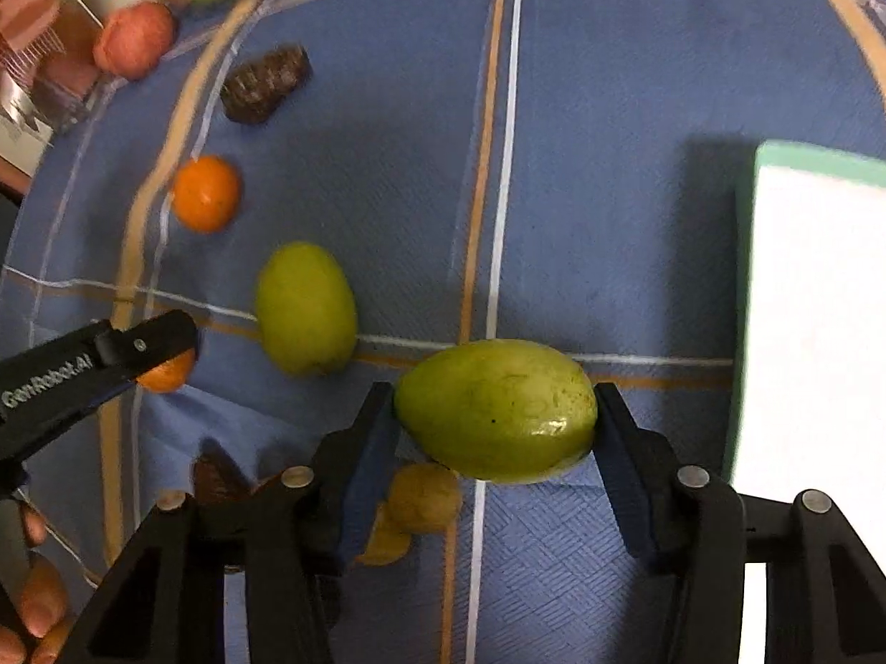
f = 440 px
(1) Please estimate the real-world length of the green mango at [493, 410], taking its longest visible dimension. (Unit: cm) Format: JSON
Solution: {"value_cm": 4.9}
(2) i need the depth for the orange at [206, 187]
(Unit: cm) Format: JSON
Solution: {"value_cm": 17.2}
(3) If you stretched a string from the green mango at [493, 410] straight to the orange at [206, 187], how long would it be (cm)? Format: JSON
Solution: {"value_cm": 17.1}
